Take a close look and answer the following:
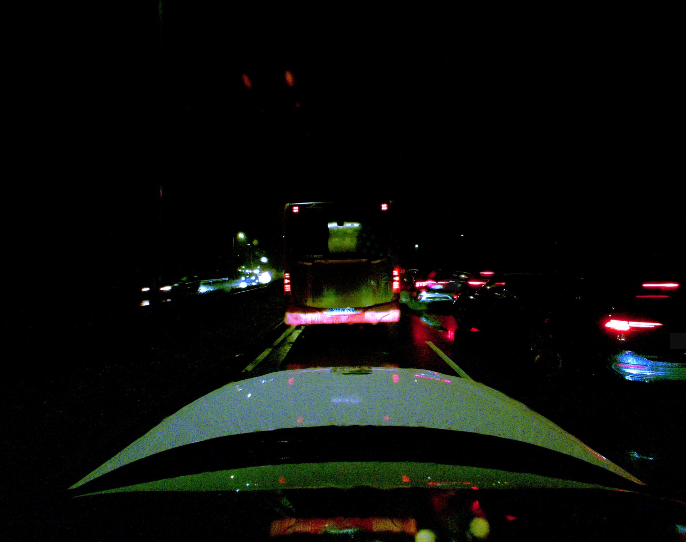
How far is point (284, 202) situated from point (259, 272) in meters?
50.9

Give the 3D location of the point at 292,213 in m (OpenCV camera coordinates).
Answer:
(-1.19, -1.20, 5.55)

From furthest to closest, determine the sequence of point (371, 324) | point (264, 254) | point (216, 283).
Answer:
point (264, 254) → point (216, 283) → point (371, 324)

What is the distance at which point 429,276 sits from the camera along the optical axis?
10096 millimetres

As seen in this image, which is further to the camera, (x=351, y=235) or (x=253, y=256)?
(x=253, y=256)

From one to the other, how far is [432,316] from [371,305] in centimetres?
365

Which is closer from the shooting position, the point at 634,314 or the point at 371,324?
the point at 634,314

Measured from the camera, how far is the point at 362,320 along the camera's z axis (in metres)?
5.48

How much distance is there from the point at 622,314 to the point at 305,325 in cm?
480

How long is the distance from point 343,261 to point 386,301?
4.11ft

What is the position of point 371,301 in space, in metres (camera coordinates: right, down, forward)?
(0.51, 0.68, 5.51)

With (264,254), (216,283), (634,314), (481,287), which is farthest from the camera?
(264,254)

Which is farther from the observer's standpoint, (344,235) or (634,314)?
(344,235)

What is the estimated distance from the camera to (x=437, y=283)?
33.0ft

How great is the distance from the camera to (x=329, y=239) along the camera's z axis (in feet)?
18.1

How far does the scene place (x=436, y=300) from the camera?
999 cm

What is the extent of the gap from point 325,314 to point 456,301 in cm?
367

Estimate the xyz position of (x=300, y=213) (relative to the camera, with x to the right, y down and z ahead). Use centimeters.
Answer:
(-103, -119, 555)

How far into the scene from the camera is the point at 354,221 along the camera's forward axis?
5.49 m

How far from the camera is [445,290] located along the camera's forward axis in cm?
999

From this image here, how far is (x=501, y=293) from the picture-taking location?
491 cm

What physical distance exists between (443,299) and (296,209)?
702 cm

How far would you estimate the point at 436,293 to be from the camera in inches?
392
